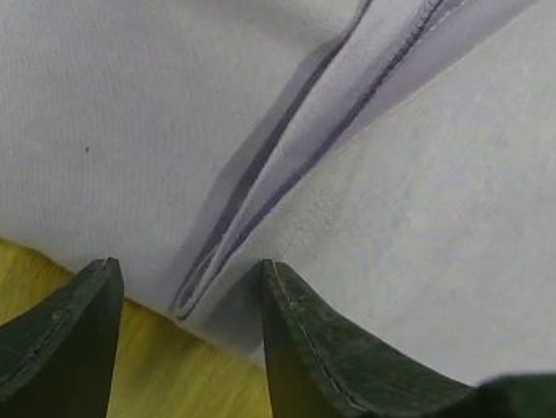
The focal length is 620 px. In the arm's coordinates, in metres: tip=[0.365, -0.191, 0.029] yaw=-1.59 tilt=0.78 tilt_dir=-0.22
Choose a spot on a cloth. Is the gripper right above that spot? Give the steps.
Cloth: at (151, 40)
Spot straight below the gripper: (181, 259)
Offset right in the picture ≈ -0.007 m
Offset up in the picture ≈ 0.055 m
Picture right, in the arm's axes = (cos(yaw), sin(yaw)) = (cos(-1.59), sin(-1.59)) = (-0.019, -1.000)
Picture up, in the arm's axes = (-sin(yaw), cos(yaw)) = (1.000, -0.019)
Move = offset right × picture right + offset up × picture up = -0.007 × (-0.019, -1.000) + 0.055 × (1.000, -0.019) = (0.055, 0.006) m
Goal = tip + move = (0.365, -0.191) + (0.055, 0.006) = (0.420, -0.185) m
Length of the move = √(0.055² + 0.006²) = 0.055 m
Lined up (within 0.02 m)? 0.055 ≥ 0.02, so no
